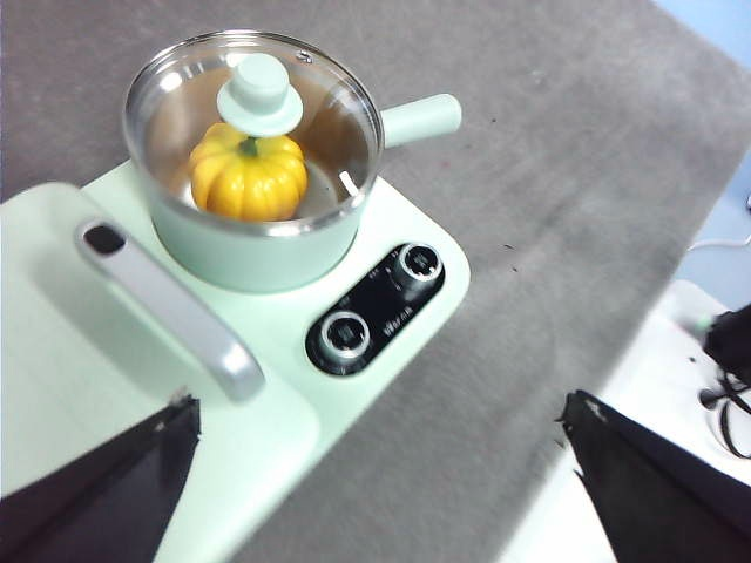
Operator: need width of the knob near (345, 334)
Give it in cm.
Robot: Just about 3.3 cm.
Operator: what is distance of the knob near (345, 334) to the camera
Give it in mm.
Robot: About 359 mm.
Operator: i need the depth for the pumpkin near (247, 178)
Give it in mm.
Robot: Its depth is about 355 mm.
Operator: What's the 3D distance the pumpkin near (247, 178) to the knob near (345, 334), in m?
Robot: It comes to 0.123 m.
